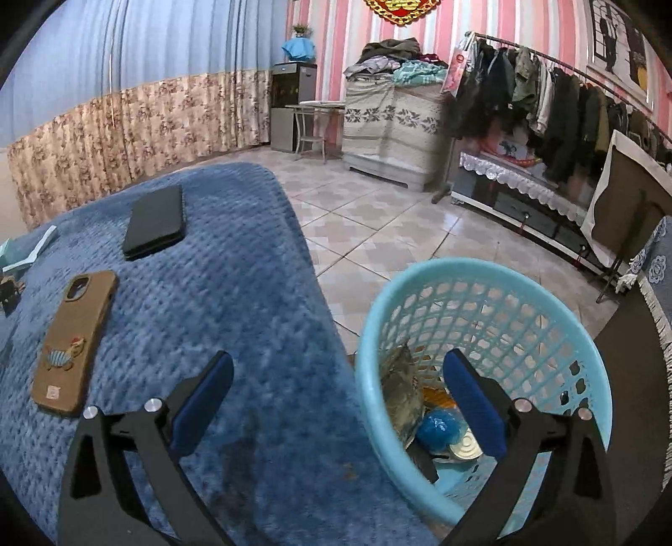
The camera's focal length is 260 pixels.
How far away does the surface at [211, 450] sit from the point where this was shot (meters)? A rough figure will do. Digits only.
0.10
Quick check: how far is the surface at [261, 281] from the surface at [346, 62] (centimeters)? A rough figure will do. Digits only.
274
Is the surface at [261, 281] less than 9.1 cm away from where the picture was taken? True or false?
False
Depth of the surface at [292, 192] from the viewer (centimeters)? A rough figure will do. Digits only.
162
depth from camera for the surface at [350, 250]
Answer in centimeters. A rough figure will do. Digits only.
115
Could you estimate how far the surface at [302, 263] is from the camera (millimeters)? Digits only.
285
